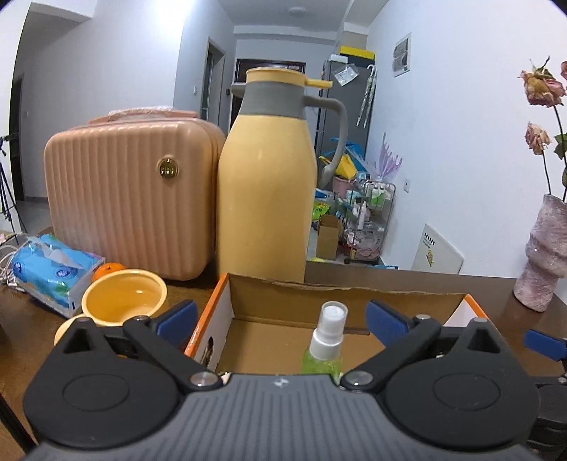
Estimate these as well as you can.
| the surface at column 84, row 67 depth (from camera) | 1917 mm |
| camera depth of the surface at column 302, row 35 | 3388 mm |
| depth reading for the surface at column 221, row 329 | 275 mm |
